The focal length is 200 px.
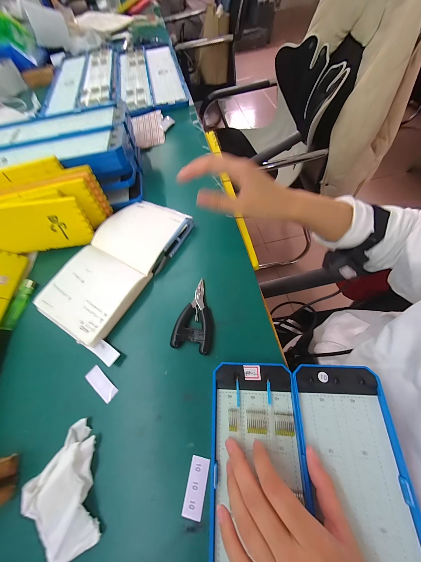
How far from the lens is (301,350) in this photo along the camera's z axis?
15.16 inches

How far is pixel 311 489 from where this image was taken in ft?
0.57

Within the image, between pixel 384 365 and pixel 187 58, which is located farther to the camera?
pixel 187 58

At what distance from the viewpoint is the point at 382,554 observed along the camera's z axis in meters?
0.16

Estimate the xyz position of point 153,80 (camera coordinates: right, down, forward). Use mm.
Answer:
(-165, -585, 577)

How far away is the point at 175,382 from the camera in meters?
0.24

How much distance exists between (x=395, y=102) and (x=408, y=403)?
0.77m

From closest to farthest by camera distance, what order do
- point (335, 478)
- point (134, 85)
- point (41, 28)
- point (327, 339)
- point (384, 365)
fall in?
1. point (335, 478)
2. point (384, 365)
3. point (327, 339)
4. point (134, 85)
5. point (41, 28)

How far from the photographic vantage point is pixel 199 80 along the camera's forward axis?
1293 millimetres

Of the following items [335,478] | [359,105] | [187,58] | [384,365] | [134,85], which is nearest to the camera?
[335,478]

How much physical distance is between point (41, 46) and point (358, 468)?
52.90 inches

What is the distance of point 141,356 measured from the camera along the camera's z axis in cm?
26.0

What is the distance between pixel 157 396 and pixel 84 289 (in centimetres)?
17.8

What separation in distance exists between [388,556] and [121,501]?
23.9 cm

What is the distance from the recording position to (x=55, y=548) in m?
0.18

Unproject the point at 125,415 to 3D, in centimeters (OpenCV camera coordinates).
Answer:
(-9.8, 15.6, 23.0)

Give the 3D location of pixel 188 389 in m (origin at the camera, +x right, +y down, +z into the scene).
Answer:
(-0.026, 0.128, 0.233)

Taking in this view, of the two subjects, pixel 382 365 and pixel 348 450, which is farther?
pixel 382 365

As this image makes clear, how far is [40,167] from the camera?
1.021 feet

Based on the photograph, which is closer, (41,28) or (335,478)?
(335,478)

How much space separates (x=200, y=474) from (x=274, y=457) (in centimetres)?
7.6

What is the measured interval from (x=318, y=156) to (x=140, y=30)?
997mm

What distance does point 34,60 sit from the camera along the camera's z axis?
2.263 ft
